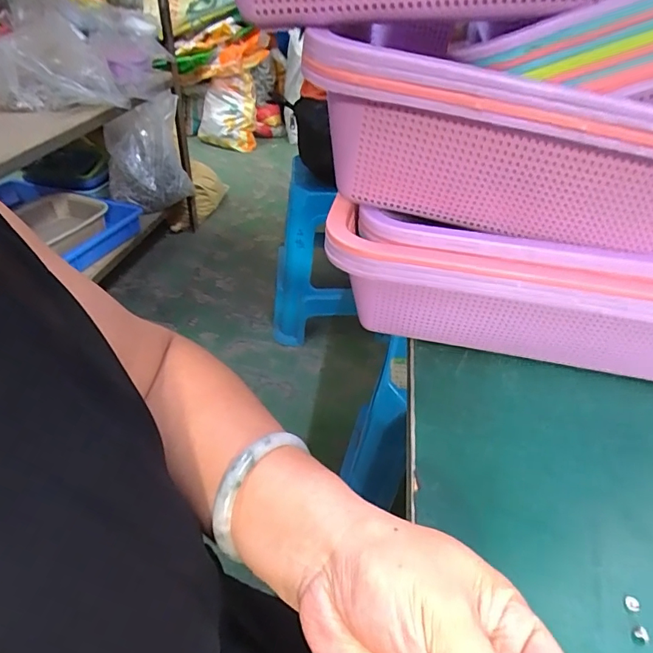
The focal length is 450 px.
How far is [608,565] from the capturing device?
23.4 cm

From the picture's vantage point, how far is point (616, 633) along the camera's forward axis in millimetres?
211

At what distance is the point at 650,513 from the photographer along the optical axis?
257mm

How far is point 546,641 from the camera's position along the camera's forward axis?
163mm

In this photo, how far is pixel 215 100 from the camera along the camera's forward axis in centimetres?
224.5

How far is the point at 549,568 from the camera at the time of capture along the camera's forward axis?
0.760 ft

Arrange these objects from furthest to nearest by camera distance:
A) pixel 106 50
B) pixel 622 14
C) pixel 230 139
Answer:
1. pixel 230 139
2. pixel 106 50
3. pixel 622 14

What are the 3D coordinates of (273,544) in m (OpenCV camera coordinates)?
(-0.024, 0.096, 0.201)

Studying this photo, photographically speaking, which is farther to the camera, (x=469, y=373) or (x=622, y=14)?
(x=469, y=373)

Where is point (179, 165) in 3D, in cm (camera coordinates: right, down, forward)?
(-49.4, -54.3, 152.7)

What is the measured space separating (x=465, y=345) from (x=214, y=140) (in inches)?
92.65

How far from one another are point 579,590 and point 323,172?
918 mm

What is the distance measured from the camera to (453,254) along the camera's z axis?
0.902ft

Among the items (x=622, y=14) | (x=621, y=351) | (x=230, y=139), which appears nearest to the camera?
(x=622, y=14)

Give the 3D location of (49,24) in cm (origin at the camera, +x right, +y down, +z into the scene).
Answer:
(-65.0, -70.9, 106.6)

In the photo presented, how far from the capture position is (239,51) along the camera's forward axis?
78.00 inches

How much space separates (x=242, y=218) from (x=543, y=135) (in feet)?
5.797

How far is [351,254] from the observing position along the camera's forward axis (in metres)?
0.282

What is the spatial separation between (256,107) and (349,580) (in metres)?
2.508

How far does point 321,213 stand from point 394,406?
2.084 feet

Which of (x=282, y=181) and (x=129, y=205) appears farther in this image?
(x=282, y=181)

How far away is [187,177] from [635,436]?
1.553m

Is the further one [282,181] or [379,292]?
[282,181]
